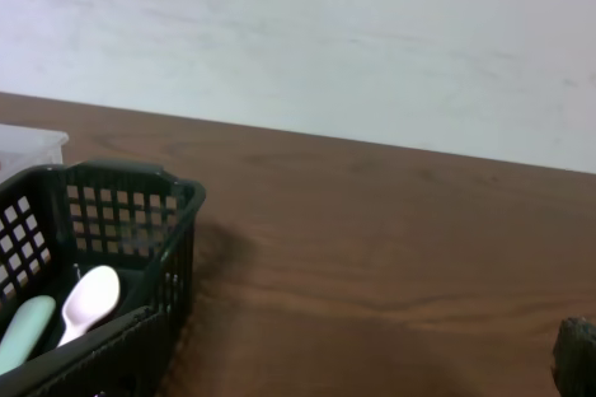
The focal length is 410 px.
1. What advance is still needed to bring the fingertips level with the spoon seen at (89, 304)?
About 6.1 in.
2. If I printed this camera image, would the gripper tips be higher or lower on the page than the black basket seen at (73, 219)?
The gripper tips are lower in the camera image.
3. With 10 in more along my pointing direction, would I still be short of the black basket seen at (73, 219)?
No
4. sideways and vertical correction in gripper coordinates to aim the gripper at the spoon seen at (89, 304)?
In the end effector's frame, pointing the fingers straight at the spoon seen at (89, 304) calls for a shift of 7.4 in to the left and 4.6 in down.
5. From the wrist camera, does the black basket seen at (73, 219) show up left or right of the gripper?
The answer is left.
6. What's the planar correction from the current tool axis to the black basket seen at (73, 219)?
Shift 8.5 in to the left and 2.9 in down.
